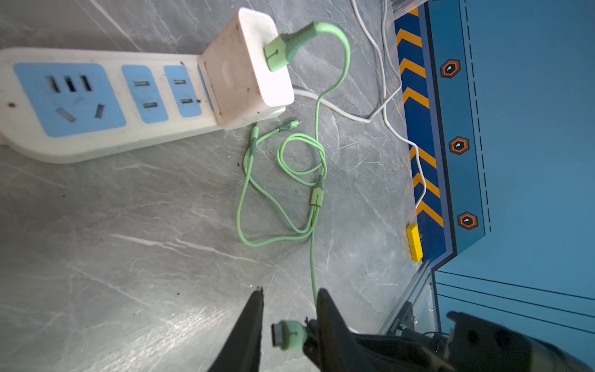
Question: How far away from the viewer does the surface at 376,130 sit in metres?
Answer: 0.452 m.

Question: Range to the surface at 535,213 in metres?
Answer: 0.501 m.

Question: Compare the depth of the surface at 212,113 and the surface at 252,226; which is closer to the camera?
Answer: The surface at 212,113.

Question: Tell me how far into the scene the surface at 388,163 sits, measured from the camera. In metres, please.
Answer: 0.489 m.

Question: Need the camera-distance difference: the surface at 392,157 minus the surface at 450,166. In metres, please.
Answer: -0.090 m.

